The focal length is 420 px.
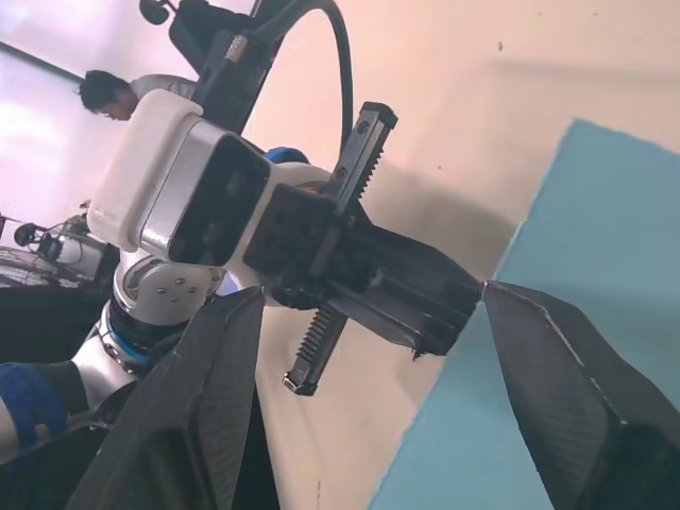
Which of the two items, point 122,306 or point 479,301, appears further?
point 122,306

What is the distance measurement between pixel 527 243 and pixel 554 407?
0.192 feet

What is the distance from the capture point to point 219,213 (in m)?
0.129

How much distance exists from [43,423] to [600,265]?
29.3 cm

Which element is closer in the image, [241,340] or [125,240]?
[241,340]

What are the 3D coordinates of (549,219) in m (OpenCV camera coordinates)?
(0.057, -0.009, 0.112)

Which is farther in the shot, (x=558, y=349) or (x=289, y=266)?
(x=289, y=266)

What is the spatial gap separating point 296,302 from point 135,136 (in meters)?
0.086

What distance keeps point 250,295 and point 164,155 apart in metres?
0.057

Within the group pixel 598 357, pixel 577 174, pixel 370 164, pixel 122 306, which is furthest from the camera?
pixel 122 306

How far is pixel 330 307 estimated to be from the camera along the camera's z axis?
166mm

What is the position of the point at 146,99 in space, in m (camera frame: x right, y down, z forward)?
(-0.058, -0.046, 0.123)

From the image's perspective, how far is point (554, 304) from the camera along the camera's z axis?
75 mm

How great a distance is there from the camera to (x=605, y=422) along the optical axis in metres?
0.057

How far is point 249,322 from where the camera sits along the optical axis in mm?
87

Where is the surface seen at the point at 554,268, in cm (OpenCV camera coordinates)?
(5.7, 0.4, 11.1)

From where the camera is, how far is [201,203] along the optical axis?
0.121m

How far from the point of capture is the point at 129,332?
0.258 m

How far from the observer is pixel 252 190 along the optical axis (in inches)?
5.42

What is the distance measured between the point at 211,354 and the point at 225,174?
71 millimetres

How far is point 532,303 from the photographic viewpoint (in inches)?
3.05

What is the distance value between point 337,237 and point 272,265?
2.5 cm

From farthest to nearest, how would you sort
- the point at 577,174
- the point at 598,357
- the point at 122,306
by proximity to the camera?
the point at 122,306 > the point at 577,174 > the point at 598,357
